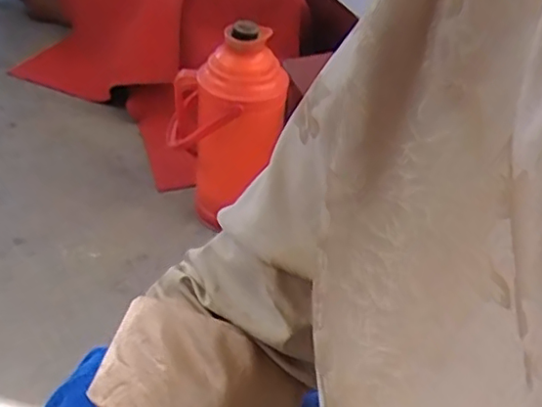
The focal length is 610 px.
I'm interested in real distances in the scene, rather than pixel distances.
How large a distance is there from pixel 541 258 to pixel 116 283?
41.17 inches

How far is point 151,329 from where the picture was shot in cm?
32.0

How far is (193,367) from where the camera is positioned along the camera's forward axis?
1.007ft

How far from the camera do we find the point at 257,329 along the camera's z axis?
317 millimetres

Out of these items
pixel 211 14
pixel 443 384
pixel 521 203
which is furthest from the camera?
pixel 211 14

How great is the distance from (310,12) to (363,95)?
5.345ft

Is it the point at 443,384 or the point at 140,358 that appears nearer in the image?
the point at 443,384

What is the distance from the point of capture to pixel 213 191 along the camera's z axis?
3.953 ft

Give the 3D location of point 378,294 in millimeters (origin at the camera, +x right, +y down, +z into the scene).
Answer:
(38, 33, 220)

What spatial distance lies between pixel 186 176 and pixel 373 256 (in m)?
1.094

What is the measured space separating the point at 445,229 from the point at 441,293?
0.022m

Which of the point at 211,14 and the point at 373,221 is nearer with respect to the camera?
the point at 373,221

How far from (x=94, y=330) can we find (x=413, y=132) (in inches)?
37.08

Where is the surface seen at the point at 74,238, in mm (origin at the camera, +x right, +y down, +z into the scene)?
(-360, 64, 1124)

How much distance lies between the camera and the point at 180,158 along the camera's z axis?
1.292 m

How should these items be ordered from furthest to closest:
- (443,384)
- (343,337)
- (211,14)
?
(211,14) > (343,337) > (443,384)

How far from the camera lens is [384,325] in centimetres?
21.4

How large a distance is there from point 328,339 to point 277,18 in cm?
132.3

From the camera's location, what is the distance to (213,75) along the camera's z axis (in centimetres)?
103.6

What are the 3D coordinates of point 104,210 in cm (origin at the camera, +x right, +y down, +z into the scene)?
(-33.3, 1.5, 122.2)

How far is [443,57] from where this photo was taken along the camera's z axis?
0.721 ft

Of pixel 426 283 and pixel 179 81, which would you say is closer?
pixel 426 283

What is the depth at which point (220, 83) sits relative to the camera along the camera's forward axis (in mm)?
1034
